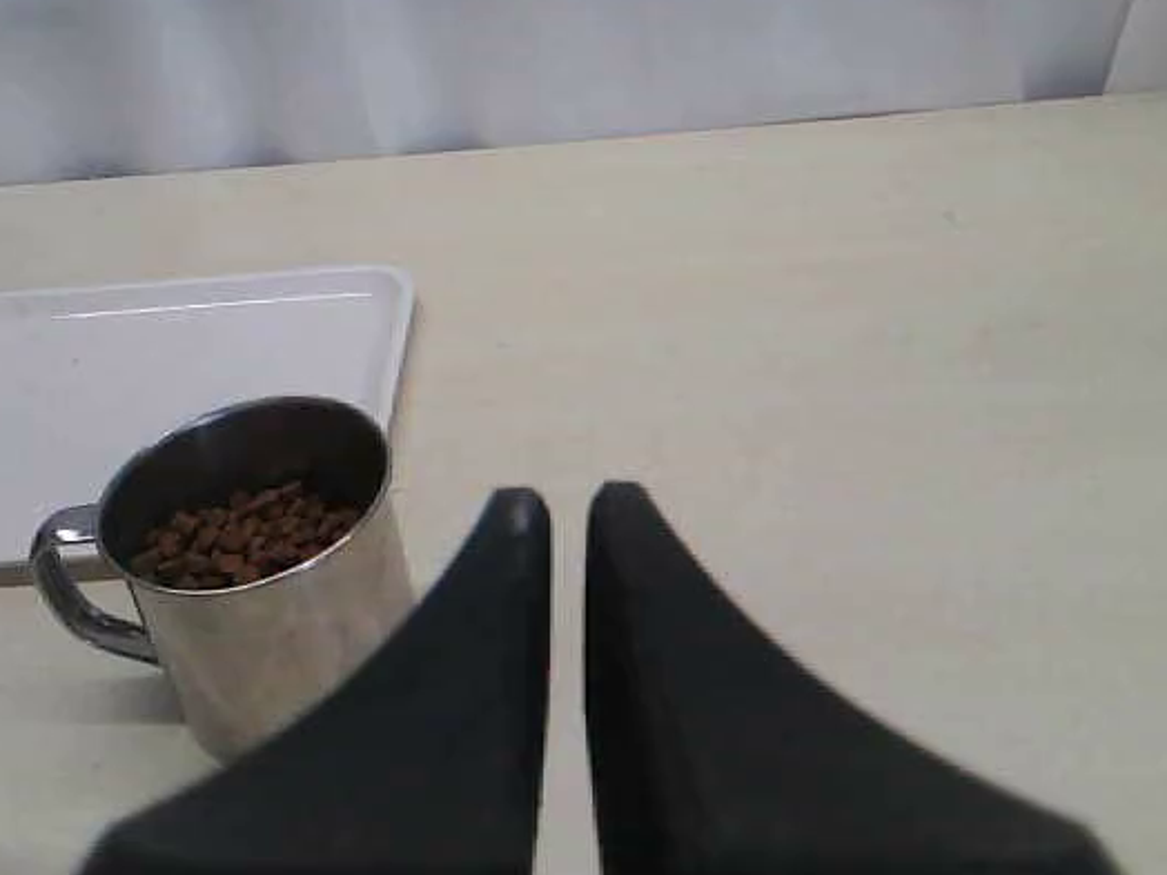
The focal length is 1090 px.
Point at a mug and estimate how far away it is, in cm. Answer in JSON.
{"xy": [248, 653], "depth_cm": 30.5}
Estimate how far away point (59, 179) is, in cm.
75.5
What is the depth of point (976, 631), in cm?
35.7
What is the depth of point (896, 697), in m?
0.338
